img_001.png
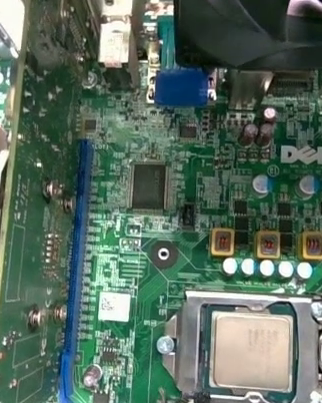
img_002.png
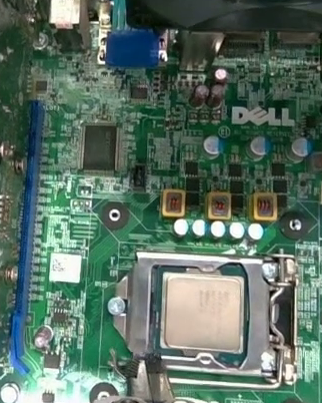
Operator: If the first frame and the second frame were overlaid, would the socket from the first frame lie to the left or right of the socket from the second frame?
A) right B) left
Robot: A
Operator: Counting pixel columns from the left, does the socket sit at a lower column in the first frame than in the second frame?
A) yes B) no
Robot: B
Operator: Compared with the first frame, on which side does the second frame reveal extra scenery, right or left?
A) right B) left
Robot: A
